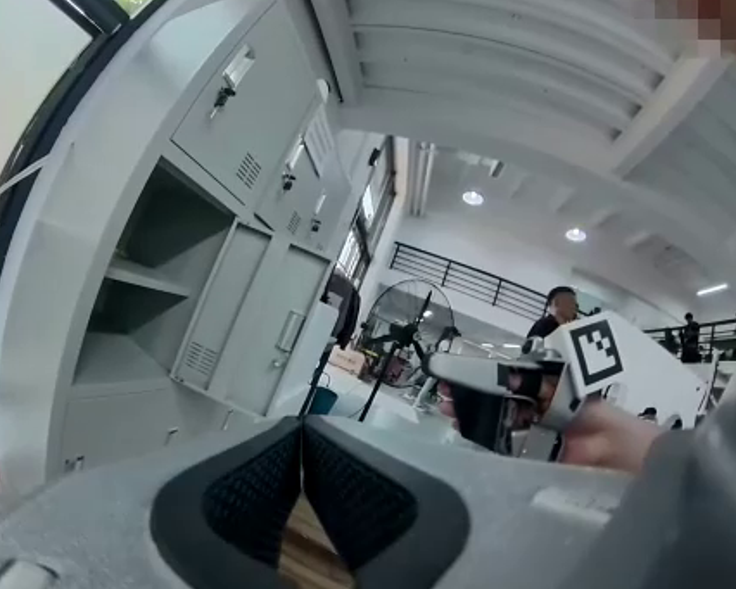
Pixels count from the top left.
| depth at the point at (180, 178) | 36.9 cm |
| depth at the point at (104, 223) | 25.3 cm |
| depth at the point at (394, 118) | 170.7 cm |
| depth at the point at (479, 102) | 155.9 cm |
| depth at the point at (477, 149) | 162.1 cm |
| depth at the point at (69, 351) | 23.3 cm |
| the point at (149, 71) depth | 31.9 cm |
